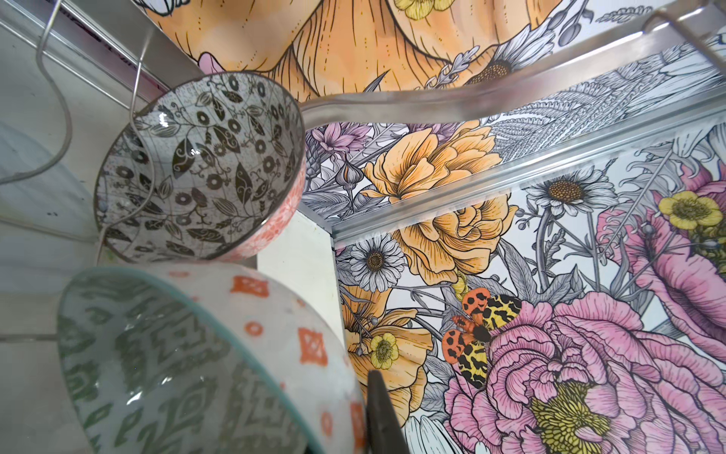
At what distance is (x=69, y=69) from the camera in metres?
0.159

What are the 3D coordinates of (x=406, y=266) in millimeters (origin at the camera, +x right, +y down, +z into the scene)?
(104, 51, 518)

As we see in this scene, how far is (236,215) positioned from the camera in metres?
0.178

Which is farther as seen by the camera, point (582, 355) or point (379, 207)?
point (379, 207)

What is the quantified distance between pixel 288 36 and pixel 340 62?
5.3 cm

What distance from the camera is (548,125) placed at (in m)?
0.394

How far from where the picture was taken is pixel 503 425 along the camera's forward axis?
0.394m

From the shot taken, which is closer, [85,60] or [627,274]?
[85,60]

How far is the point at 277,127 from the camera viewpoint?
16.6 centimetres

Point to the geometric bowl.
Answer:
[157, 365]

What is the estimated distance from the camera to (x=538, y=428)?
37.9 cm

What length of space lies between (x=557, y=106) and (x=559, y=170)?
133 mm

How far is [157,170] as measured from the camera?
164 mm

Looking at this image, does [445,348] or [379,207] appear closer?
[445,348]

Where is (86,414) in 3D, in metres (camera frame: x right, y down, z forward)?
(-0.101, 0.061, 0.095)

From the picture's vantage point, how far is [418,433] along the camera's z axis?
1.423 feet

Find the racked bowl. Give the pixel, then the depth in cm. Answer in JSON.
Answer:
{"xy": [200, 165], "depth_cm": 18.0}

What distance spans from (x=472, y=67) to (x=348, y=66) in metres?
0.141

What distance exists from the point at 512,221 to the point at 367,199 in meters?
0.272
